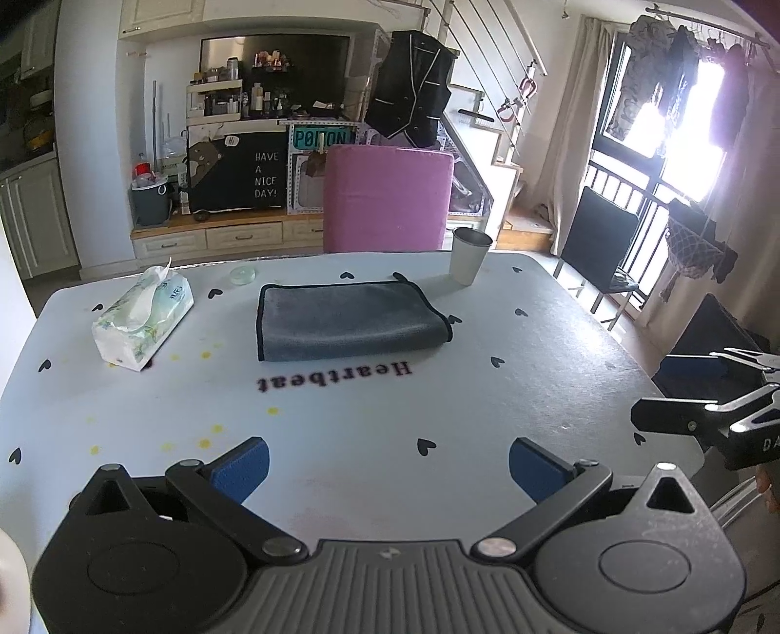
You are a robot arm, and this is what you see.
estimated width of the paper cup at pixel (x=469, y=245) - 65 millimeters
camera depth of the pink cushion block - 1912 millimeters
the tissue pack/the paper cup at pixel (x=469, y=245) closer to camera - the tissue pack
